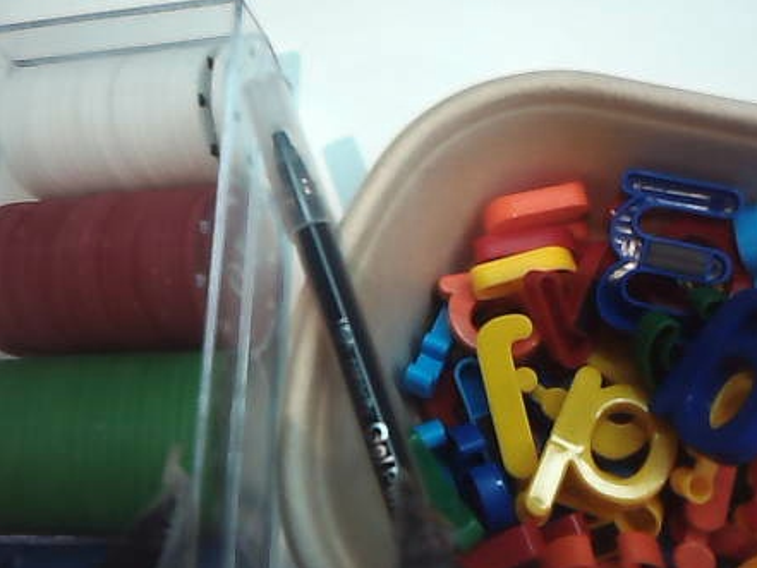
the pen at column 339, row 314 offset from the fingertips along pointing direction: 45 millimeters
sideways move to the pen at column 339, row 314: right by 4 millimeters
